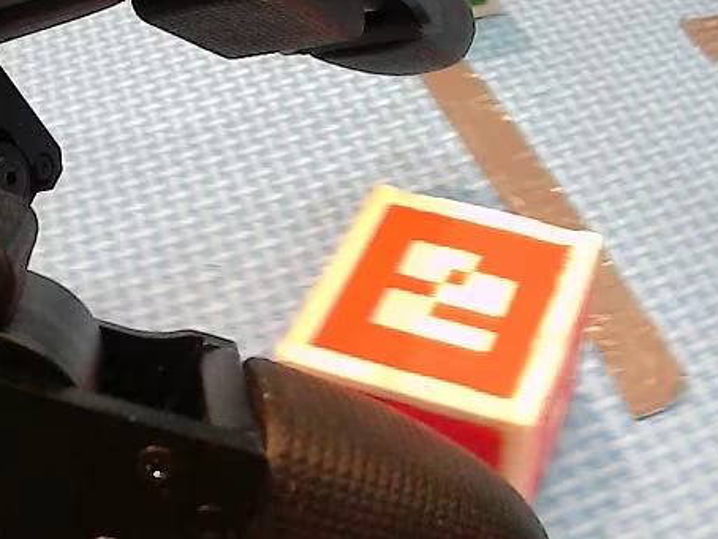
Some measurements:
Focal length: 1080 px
Q1. Find the distance between the spot at pixel x=706, y=514 and the camera. Roughly is fine. Answer in a sentence.
A1. The depth at the spot at pixel x=706, y=514 is 146 mm.

Q2. How far does the camera sit from the spot at pixel x=386, y=94? Roughly is fine. Answer in a sentence.
A2. The distance between the camera and the spot at pixel x=386, y=94 comes out to 216 mm.

Q3. Looking at this photo, would you say the spot at pixel x=695, y=285 is nearer to the camera than the spot at pixel x=519, y=441? Write 1 for yes and 0 for no.
A3. 0

Q4. Depth to the spot at pixel x=272, y=329, please. Roughly is fine. Answer in a sentence.
A4. The distance from the camera to the spot at pixel x=272, y=329 is 175 mm.

Q5. dist the spot at pixel x=272, y=329 to the spot at pixel x=386, y=94? Roughly is fine. Answer in a sentence.
A5. The actual distance between the spot at pixel x=272, y=329 and the spot at pixel x=386, y=94 is close to 64 mm.

Q6. Is the spot at pixel x=108, y=127 or is the spot at pixel x=492, y=413 the farther one from the camera? Answer in a sentence.
A6. Out of the spot at pixel x=108, y=127 and the spot at pixel x=492, y=413, the one further from the camera is the spot at pixel x=108, y=127.

Q7. Based on this photo, what's the distance between the spot at pixel x=492, y=413 and the spot at pixel x=706, y=514? Roughly is fine. Answer in a sentence.
A7. The spot at pixel x=492, y=413 and the spot at pixel x=706, y=514 sit about 45 mm from each other.

